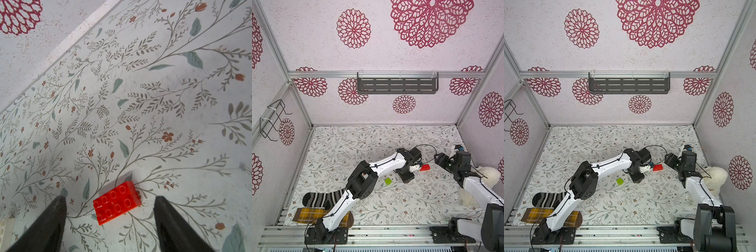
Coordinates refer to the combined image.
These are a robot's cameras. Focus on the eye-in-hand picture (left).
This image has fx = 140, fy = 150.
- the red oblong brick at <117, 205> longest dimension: 7 centimetres.
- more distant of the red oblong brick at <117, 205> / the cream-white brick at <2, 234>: The cream-white brick.
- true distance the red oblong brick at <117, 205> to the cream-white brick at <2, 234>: 31 centimetres.
